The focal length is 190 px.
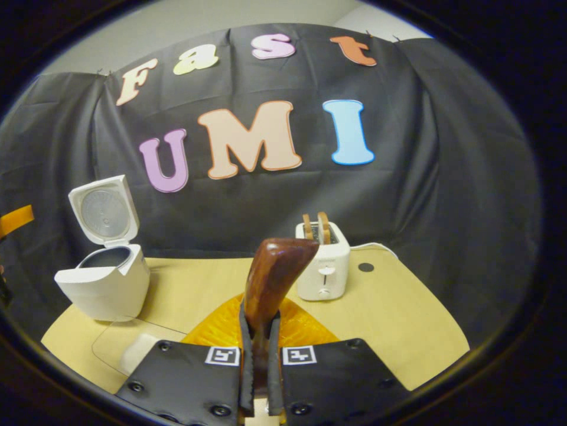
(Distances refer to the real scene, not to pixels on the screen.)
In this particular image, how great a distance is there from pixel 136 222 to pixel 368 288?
0.75 meters

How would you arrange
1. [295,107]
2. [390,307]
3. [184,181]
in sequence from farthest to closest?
[184,181]
[295,107]
[390,307]

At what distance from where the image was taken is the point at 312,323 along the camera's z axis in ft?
0.31

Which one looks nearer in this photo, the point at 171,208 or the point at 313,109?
the point at 313,109

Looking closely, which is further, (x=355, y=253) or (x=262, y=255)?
(x=355, y=253)

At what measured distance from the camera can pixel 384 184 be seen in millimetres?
689

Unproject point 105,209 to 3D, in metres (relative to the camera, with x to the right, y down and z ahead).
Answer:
(-0.554, -0.017, 0.400)

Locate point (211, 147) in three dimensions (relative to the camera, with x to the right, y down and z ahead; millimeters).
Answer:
(-274, -296, 664)

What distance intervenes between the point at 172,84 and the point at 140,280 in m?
0.91

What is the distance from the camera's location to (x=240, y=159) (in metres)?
0.69

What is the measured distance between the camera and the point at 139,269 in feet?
1.33

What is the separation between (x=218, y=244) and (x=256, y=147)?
1.645ft

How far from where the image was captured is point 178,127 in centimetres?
63.2

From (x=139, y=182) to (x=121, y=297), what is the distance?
2.160ft

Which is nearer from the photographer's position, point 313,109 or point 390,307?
point 390,307

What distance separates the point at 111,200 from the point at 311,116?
778 millimetres

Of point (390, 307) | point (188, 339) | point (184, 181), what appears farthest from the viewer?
point (184, 181)

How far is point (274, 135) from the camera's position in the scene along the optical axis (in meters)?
0.66

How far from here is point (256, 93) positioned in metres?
0.60

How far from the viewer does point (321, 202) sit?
2.416 ft

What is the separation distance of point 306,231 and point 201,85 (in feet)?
2.57

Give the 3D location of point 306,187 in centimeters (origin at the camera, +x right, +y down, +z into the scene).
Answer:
(9.2, -11.2, 72.8)

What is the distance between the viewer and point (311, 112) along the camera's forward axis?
0.64 m
